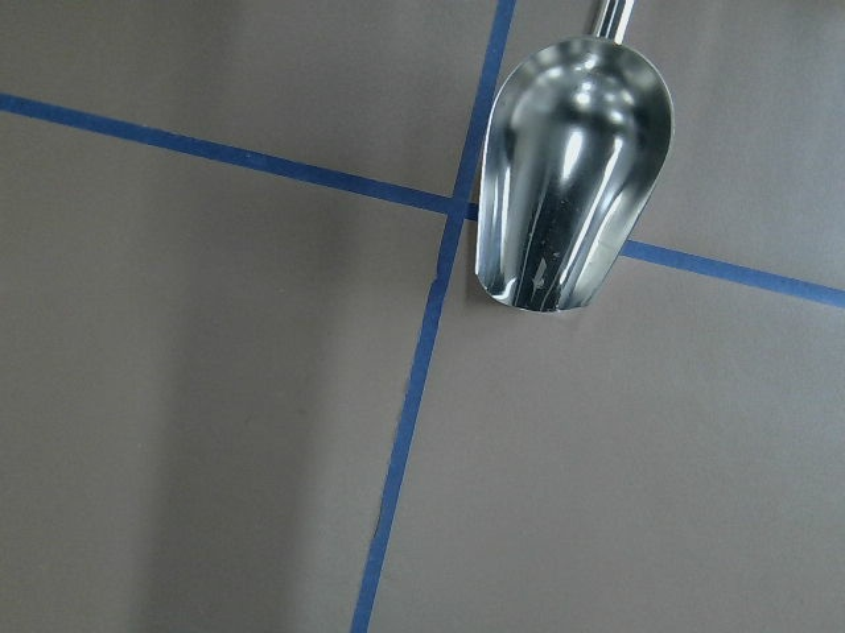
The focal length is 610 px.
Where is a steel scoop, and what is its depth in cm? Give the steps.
Position in the image: (578, 131)
Opposite edges: (487, 127), (655, 178)
Apparent span = sqrt((655 - 487)^2 + (178 - 127)^2) = 176 px
Physical span ≈ 9.3 cm
Distance from the camera = focal length * physical span / apparent span = 610 * 9.3 / 176 = 32.2 cm
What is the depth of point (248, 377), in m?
0.359
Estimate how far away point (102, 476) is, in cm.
35.9
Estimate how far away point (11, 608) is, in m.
0.360
